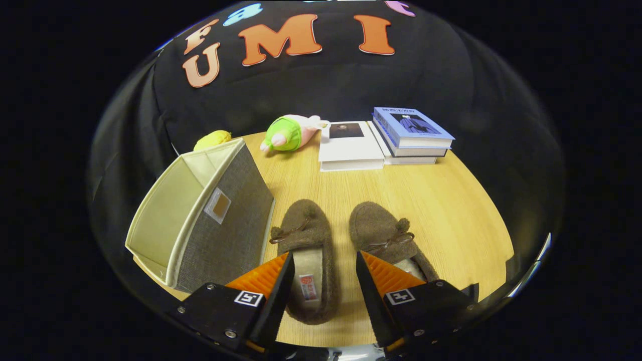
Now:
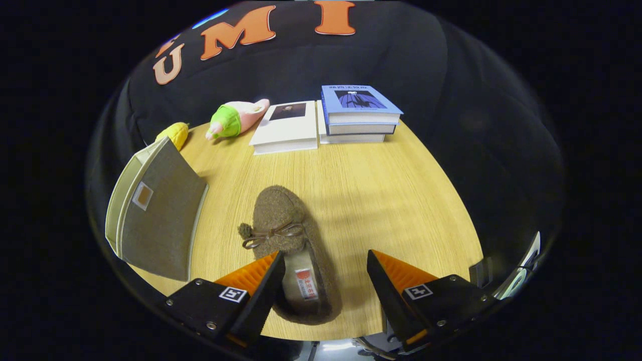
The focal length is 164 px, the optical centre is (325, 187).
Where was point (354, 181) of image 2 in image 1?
[422, 199]
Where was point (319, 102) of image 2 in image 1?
[370, 123]
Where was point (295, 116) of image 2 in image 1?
[355, 136]
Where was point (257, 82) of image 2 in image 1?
[304, 97]
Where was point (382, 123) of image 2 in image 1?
[438, 147]
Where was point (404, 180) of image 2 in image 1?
[457, 198]
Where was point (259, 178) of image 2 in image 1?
[333, 194]
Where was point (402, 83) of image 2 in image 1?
[436, 105]
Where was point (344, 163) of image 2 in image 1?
[410, 183]
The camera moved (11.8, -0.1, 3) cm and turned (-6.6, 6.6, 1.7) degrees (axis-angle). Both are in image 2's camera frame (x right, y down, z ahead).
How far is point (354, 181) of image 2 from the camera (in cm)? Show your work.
In image 1: (422, 199)
Lens distortion: too large to triangulate
Depth by eye ≈ 30.5 cm
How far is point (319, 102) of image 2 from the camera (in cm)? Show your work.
In image 1: (370, 123)
Lens distortion: too large to triangulate
Depth by eye ≈ 49.7 cm
